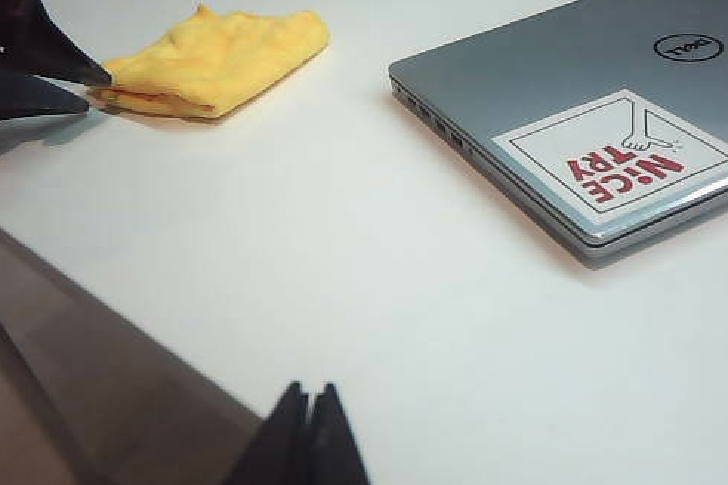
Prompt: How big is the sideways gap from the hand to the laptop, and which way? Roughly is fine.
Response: About 15 cm right, I think.

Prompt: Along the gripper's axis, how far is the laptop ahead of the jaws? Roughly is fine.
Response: Still 28 cm.

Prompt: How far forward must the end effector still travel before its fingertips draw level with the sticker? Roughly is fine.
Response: About 24 cm.

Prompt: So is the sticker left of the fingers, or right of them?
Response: Right, judging by the image.

